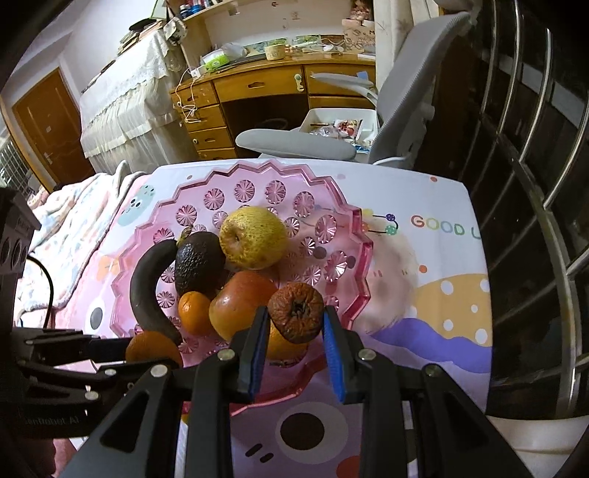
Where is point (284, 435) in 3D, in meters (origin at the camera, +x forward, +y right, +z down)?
(0.160, -0.011, 0.170)

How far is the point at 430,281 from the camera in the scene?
21.9 cm

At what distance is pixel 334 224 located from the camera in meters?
0.217

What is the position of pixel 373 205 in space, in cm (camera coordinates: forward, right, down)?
(28.9, 10.6, -6.5)

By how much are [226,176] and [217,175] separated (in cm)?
1.2

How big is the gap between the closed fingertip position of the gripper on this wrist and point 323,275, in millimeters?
86

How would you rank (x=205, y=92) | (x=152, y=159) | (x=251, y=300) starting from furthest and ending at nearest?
(x=152, y=159)
(x=205, y=92)
(x=251, y=300)

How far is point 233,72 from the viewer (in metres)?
0.808

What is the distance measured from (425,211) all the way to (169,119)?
1.536m

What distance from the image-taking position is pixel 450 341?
180 millimetres

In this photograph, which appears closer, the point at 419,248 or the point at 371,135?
the point at 419,248

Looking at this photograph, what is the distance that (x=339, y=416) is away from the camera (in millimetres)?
164

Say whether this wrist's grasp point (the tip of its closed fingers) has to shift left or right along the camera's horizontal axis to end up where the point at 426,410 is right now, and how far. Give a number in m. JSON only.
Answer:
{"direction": "right", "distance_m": 0.042}

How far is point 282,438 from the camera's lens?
6.24 inches

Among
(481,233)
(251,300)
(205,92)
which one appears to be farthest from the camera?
(205,92)

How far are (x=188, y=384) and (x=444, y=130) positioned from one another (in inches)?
30.99

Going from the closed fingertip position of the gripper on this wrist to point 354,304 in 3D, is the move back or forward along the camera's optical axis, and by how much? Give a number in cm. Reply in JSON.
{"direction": "forward", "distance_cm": 2.6}

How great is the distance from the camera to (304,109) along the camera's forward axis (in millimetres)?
1264

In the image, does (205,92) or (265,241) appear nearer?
(265,241)

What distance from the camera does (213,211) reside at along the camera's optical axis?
28.2 centimetres

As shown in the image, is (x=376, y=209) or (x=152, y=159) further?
(x=152, y=159)

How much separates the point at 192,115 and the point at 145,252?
1.243 m

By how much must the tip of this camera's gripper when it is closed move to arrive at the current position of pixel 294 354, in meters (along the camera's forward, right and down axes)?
(0.014, -0.002, 0.033)

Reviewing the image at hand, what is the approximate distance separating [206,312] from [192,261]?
0.058 m

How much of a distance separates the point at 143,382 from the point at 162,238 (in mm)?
243

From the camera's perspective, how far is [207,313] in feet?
0.637

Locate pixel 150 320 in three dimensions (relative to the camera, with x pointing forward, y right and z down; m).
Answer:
(0.178, -0.141, 0.065)
